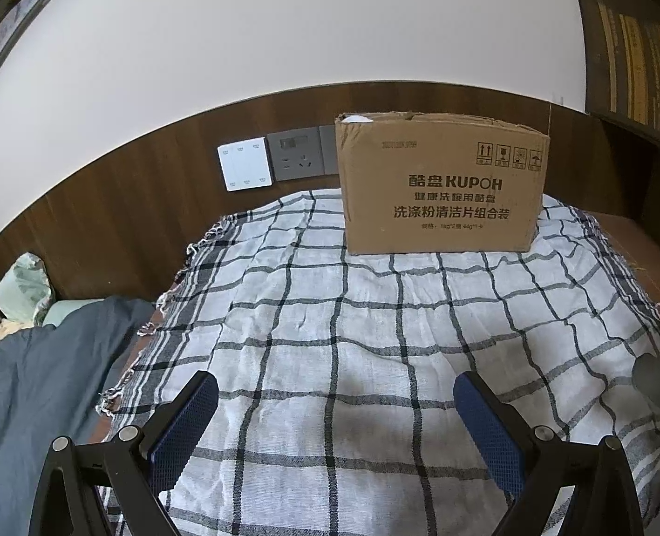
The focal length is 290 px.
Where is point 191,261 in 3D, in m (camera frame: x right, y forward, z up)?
(-0.205, 0.393, 0.013)

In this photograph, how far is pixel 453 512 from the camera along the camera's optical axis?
111 millimetres

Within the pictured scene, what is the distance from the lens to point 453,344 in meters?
0.216

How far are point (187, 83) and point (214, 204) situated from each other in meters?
0.257

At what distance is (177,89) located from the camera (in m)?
0.419

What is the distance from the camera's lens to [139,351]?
0.876 ft

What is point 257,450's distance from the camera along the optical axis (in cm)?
16.1

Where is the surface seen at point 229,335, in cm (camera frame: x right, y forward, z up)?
(-9.5, 25.5, -6.3)

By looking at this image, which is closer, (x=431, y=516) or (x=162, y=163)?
(x=431, y=516)

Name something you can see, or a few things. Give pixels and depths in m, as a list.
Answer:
- cardboard box (442, 188): 0.273 m
- checked cloth (386, 330): 0.238 m
- wood panelling (120, 218): 0.543 m

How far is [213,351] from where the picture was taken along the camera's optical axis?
0.806ft

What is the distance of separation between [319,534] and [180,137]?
0.580 metres

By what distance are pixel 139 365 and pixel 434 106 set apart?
538 millimetres

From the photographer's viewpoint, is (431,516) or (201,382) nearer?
(201,382)

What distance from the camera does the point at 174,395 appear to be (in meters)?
0.216

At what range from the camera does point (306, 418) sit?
0.585ft

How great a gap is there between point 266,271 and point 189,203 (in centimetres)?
31.9

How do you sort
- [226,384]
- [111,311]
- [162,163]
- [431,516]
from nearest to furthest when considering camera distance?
[431,516]
[226,384]
[162,163]
[111,311]
